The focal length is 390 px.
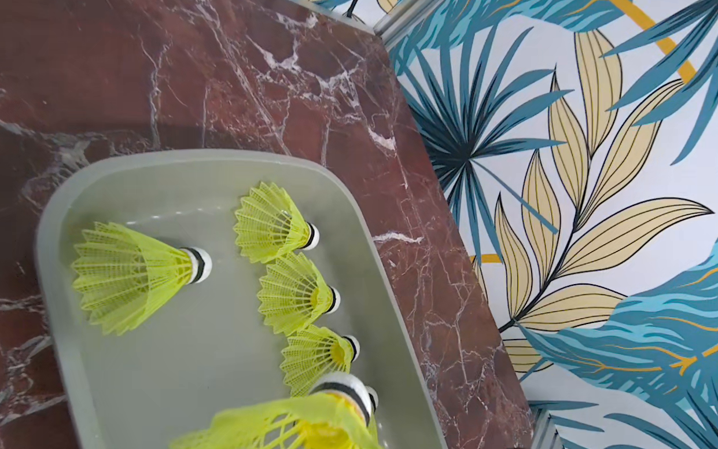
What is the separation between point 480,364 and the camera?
580mm

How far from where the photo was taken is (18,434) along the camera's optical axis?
0.213 m

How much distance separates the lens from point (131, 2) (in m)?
0.369

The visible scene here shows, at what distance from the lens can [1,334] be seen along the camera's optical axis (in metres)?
0.225

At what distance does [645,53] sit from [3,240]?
28.27 inches

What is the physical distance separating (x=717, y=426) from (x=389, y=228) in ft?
1.864

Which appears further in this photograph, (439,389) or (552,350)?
(552,350)

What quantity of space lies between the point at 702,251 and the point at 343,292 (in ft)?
1.687

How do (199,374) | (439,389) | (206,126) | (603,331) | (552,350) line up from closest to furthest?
(199,374), (206,126), (439,389), (603,331), (552,350)

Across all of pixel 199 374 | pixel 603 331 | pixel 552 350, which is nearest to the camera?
pixel 199 374

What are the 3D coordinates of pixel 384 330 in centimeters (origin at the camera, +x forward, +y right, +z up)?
(38.2, 2.6, -10.1)

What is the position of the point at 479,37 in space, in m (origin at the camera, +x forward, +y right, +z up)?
(0.679, 0.209, 0.297)

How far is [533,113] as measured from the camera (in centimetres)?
63.7

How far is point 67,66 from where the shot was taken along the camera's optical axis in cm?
30.8

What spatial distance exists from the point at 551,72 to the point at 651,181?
0.711ft

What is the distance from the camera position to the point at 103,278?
249 mm

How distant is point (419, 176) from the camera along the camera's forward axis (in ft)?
2.129

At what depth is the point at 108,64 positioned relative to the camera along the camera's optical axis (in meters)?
0.331

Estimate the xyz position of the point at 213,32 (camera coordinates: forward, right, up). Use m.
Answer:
(0.427, -0.149, 0.184)

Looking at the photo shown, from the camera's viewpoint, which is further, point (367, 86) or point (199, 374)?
point (367, 86)

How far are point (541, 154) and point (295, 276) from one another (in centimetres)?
48.7

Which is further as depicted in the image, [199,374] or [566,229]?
[566,229]

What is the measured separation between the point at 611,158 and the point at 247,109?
52.1 cm
